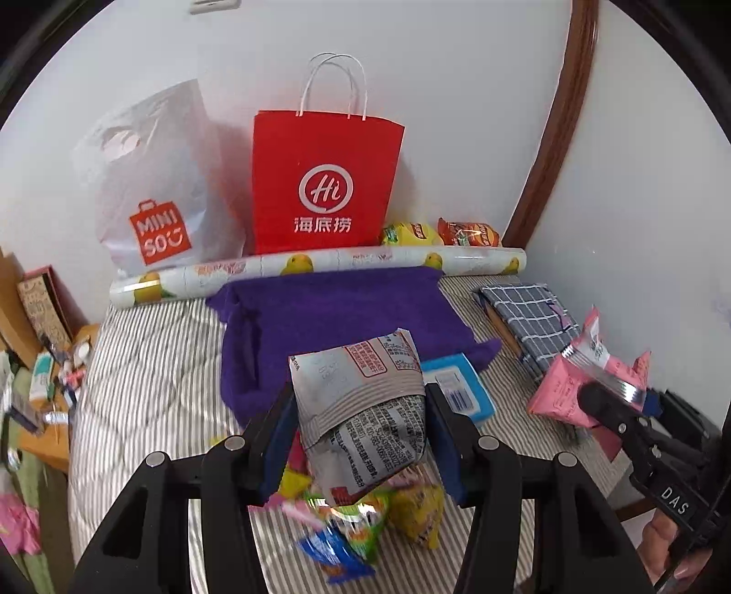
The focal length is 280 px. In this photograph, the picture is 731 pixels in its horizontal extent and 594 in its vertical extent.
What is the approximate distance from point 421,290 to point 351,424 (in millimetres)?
398

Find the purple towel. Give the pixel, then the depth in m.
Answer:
[346, 315], 0.427 m

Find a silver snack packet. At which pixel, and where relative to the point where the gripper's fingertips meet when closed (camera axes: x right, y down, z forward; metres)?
(360, 402), offset (0.000, -0.004, -0.034)

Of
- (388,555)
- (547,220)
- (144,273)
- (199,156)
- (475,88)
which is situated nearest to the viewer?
(388,555)

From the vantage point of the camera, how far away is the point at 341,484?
0.088 metres

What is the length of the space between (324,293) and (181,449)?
12.20 inches

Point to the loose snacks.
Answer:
[365,516]

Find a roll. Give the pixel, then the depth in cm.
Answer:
[319,265], 43.4 cm

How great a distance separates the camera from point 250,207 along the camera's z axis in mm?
481

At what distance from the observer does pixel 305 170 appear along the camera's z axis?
36.8cm

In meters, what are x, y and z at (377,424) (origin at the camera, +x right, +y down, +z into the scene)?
(0.006, 0.038, 0.095)

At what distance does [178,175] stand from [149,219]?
0.282 feet

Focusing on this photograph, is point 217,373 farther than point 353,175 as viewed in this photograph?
No

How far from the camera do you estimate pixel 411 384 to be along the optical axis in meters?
0.105

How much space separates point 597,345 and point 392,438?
5.21 inches

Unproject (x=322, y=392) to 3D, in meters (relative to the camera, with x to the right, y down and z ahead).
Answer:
(-0.014, 0.028, 0.101)

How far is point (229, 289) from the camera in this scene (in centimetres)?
37.3

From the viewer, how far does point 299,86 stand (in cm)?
34.5

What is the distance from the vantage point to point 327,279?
445 mm

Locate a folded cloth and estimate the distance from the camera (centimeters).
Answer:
(530, 320), 46.0 centimeters

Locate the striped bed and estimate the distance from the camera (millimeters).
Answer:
[151,365], 301 millimeters

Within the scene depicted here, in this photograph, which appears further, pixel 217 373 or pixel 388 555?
pixel 217 373

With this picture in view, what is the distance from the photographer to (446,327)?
41.9 centimetres
